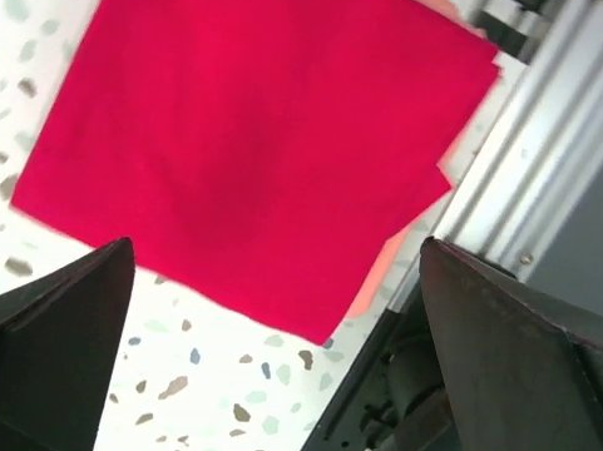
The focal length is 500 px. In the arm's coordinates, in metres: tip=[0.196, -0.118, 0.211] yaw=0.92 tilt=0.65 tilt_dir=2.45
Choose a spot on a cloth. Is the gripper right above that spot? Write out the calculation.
Cloth: at (246, 69)
Going straight down, the gripper lands at: (269, 165)
Error right in the image ~ -0.013 m
Error up in the image ~ 0.055 m
Image right, in the arm's axes = (cos(yaw), sin(yaw)) = (cos(0.92), sin(0.92)) = (0.606, 0.796)
Image up, in the arm's axes = (-sin(yaw), cos(yaw)) = (-0.796, 0.606)
Move = error right * image right + error up * image up = -0.013 * (0.606, 0.796) + 0.055 * (-0.796, 0.606) = (-0.052, 0.023) m
New position = tip + move = (0.196, -0.118) + (-0.052, 0.023) = (0.144, -0.095) m
Distance to move = sqrt((-0.052)**2 + 0.023**2) = 0.057 m
Lined up (within 0.02 m)? 0.057 >= 0.02, so no
